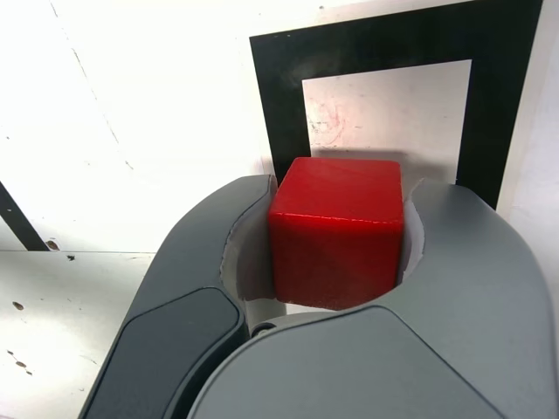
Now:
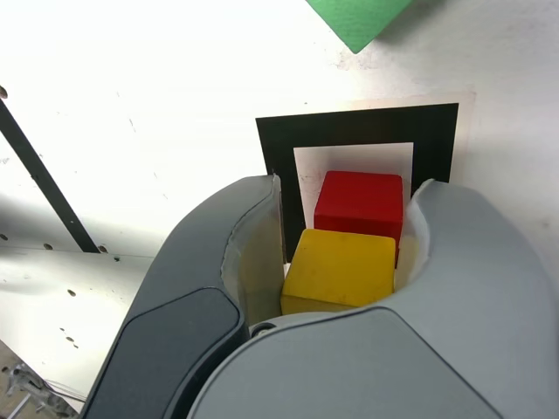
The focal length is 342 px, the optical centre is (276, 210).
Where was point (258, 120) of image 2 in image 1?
[252, 39]
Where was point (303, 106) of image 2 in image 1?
[317, 13]
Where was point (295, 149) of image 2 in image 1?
[305, 82]
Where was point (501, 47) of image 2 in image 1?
out of view
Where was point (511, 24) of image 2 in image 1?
out of view
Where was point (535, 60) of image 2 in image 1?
out of view
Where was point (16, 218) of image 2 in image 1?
out of view
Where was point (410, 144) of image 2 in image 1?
[467, 64]
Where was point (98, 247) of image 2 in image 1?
[46, 243]
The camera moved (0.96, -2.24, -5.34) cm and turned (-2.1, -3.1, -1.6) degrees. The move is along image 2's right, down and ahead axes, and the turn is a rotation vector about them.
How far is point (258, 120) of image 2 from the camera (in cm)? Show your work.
Match in image 1: (252, 39)
Lens distortion: small
Corrected for the turn = (252, 39) rotated by (2.1, 3.1, 1.6) degrees = (275, 23)
Shift in y = 23 − 120 = -97 px
Pixels from centre = 23 − 210 = -187 px
Depth = (focal length × move down − pixels from centre × move ahead) / shift = (342 × (-2.24) − (-187) × (-5.34)) / (-97) = (-766.08 − 998.58) / (-97) = -1764.66 / (-97) = 18.2 cm
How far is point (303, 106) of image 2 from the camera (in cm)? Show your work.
Match in image 1: (317, 13)
Lens distortion: small
Corrected for the turn = (317, 13) rotated by (2.1, 3.1, 1.6) degrees = (343, -4)
Shift in y = -4 − 106 = -110 px
Pixels from centre = -4 − 210 = -214 px
Depth = (focal length × move down − pixels from centre × move ahead) / shift = (342 × (-2.24) − (-214) × (-5.34)) / (-110) = (-766.08 − 1142.76) / (-110) = -1908.84 / (-110) = 17.4 cm
